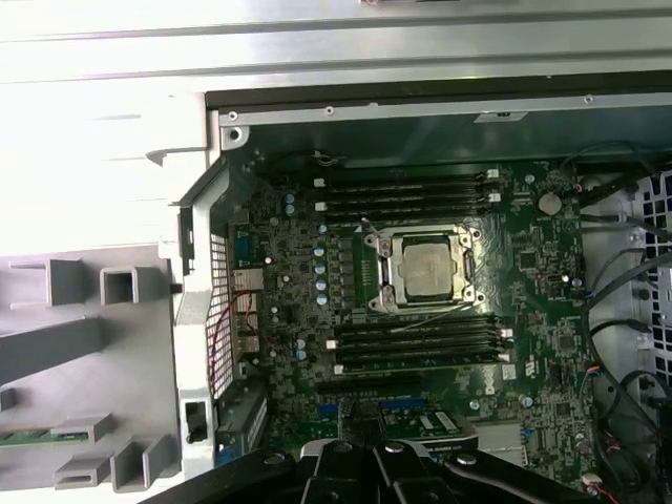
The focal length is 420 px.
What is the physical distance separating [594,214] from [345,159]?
242mm

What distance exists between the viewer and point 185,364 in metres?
0.209

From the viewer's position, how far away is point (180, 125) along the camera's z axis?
211mm

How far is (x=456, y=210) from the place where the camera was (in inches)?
14.29

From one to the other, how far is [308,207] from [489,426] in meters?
0.244

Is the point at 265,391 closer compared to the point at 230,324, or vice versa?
the point at 230,324

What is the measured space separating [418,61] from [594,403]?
355mm

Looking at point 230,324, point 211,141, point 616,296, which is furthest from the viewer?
point 616,296

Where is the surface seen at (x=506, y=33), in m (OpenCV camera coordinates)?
(0.164, -0.213, 0.392)

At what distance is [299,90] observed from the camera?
0.213 m

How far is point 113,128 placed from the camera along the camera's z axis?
1.253 feet

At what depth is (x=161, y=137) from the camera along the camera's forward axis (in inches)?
8.32

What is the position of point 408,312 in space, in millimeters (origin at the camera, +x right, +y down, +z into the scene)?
(65, 48, 360)

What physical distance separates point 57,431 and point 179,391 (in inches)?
8.64

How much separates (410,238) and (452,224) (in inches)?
1.58

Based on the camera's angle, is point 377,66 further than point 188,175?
Yes

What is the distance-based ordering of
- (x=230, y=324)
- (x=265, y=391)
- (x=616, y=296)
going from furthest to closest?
(x=616, y=296) → (x=265, y=391) → (x=230, y=324)

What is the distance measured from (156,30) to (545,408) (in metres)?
0.493

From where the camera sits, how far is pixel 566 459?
14.23 inches

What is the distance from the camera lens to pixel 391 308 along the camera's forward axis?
36.0 cm

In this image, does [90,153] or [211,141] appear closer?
[211,141]

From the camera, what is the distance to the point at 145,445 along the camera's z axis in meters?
0.361

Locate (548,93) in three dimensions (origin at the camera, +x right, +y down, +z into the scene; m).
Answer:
(0.113, -0.085, 0.217)
